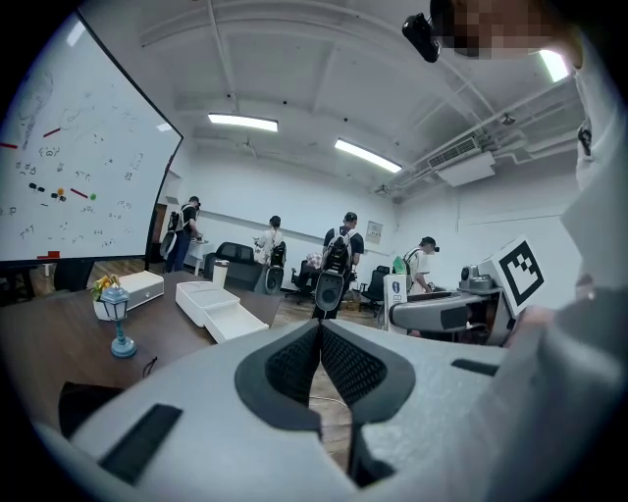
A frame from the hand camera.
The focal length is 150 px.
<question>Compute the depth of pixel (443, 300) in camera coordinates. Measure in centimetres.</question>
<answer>It's about 11.7 centimetres away.</answer>
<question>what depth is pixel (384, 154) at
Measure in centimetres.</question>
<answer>I'd estimate 257.6 centimetres.</answer>
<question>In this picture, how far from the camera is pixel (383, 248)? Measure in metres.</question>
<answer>About 3.737 metres from the camera.</answer>
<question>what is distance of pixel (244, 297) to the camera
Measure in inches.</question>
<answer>Maybe 32.2 inches.</answer>
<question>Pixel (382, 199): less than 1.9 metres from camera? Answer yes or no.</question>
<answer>No</answer>
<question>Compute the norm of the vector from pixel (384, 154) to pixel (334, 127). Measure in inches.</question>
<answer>roughly 45.2 inches</answer>
